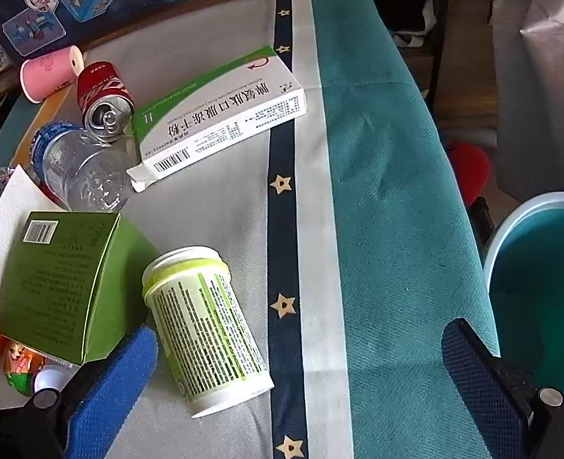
From the look of it, the jar at [205, 328] is 6.7 inches from the camera.
Of the spot at [444, 89] and the spot at [164, 417], the one with the larger depth is the spot at [444, 89].
The distance of the spot at [270, 313] from the jar at [205, 328] is about 2.2 inches.
Along the camera's viewing axis, the spot at [270, 313] is 8.5 inches out.
The estimated depth of the spot at [306, 37] from the camera is 13.5 inches.
Of the spot at [390, 10] and the spot at [440, 270], the one in front from the camera's view is the spot at [440, 270].
The spot at [517, 169] sits 18.3 inches from the camera.
